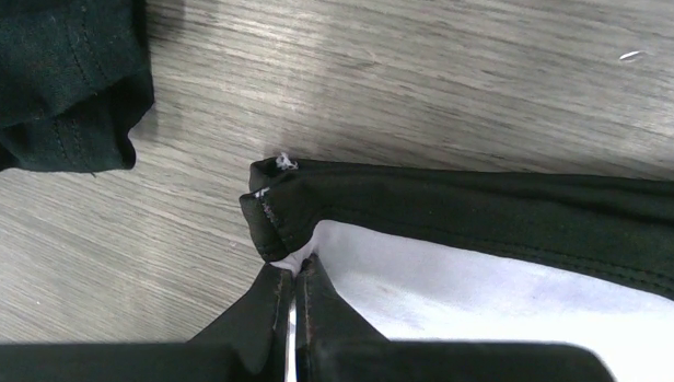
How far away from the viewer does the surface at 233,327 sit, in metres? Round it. 0.08 metres.
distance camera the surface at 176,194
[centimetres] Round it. 16 centimetres.
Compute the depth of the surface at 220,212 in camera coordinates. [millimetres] 154 millimetres.
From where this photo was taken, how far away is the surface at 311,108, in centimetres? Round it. 13 centimetres.
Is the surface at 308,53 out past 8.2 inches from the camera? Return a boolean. False
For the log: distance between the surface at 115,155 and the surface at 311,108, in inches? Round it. 2 inches.
